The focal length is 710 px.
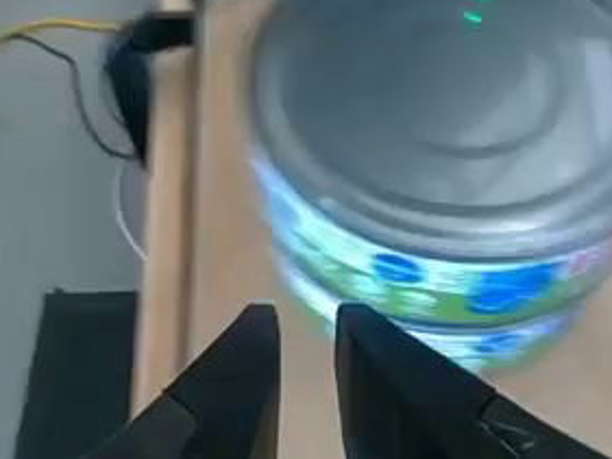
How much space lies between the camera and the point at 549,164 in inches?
4.60

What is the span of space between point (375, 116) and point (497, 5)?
0.034 m

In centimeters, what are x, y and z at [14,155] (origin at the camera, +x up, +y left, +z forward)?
(15.1, 59.8, 139.2)

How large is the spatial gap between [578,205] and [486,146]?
0.055ft

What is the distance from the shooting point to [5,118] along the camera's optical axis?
144.6 centimetres

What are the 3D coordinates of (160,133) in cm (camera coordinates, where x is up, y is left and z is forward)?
(5.2, 8.0, 38.0)

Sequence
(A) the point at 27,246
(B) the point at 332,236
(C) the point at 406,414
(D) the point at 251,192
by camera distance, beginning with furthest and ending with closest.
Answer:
(A) the point at 27,246, (D) the point at 251,192, (B) the point at 332,236, (C) the point at 406,414

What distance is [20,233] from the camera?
1.295m

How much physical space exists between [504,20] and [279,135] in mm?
48

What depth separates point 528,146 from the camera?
0.118 m

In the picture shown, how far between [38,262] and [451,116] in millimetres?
1257

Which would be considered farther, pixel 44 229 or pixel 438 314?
pixel 44 229

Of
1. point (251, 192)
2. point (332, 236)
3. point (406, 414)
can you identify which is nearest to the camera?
point (406, 414)

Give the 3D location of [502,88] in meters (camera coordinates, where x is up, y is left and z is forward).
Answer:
(0.024, -0.033, 0.124)

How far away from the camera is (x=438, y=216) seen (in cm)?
11.3

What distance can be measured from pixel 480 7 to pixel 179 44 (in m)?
0.298

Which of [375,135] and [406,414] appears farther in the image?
[375,135]

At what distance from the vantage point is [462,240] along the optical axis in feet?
0.367

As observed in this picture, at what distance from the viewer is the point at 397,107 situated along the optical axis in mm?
123

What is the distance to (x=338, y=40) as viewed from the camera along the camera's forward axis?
13.1 cm

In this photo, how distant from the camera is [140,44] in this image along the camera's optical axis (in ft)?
1.312

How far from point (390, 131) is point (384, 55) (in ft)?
0.056

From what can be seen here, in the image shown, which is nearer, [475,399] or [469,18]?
[475,399]
